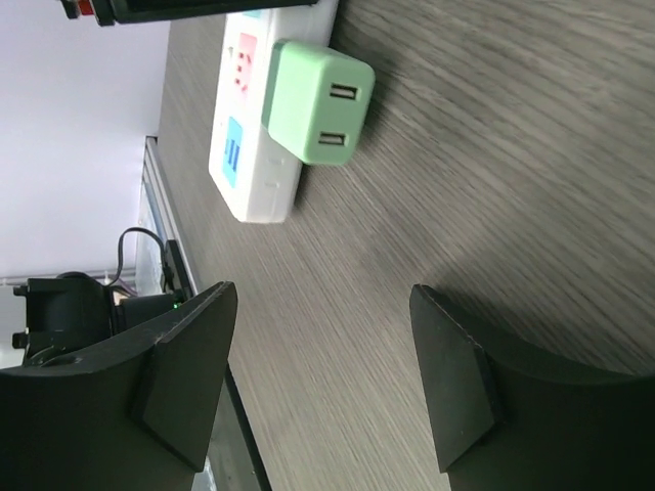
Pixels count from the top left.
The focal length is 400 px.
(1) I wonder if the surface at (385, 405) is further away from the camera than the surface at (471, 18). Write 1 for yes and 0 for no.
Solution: 1
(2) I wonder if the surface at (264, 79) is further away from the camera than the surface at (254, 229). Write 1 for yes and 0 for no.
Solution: 0
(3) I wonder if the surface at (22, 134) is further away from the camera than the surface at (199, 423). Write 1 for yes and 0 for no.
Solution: 1
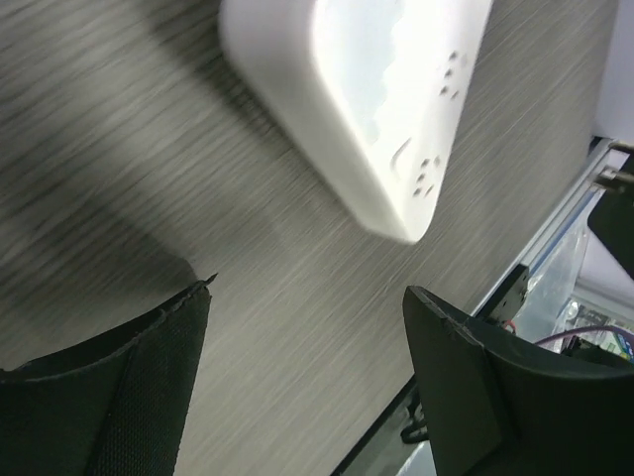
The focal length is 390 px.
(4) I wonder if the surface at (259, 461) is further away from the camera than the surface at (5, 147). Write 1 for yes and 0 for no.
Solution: 1
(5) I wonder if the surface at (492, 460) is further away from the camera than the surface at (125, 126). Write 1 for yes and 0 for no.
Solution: 0
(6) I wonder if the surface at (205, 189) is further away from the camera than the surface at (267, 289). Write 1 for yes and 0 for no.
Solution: 0
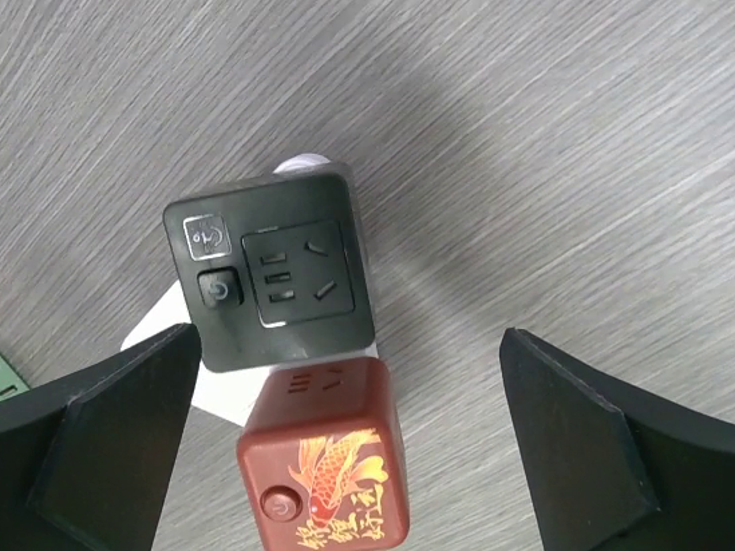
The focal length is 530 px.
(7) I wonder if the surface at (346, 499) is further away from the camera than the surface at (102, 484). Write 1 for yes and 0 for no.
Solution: 1
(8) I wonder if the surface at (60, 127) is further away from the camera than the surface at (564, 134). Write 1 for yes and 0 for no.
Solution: 1
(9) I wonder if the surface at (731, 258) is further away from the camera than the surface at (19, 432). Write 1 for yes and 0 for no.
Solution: 1
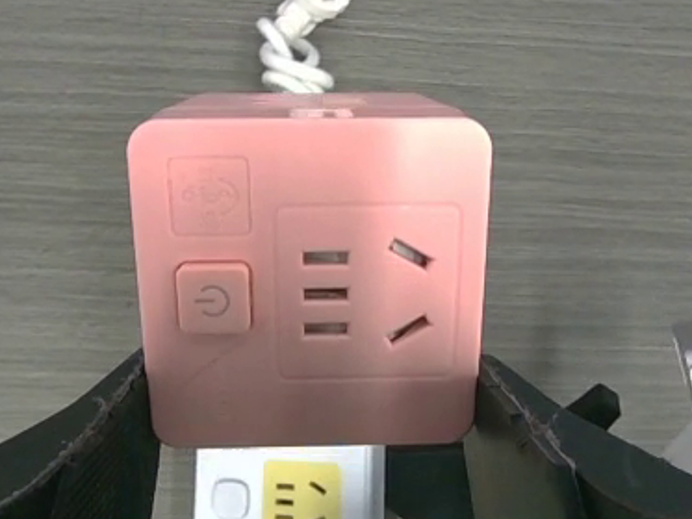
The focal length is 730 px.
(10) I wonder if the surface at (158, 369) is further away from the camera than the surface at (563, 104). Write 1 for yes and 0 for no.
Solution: 0
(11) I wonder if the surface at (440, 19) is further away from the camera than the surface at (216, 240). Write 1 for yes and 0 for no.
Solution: 1
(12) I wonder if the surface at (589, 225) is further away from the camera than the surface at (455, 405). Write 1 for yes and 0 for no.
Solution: 1
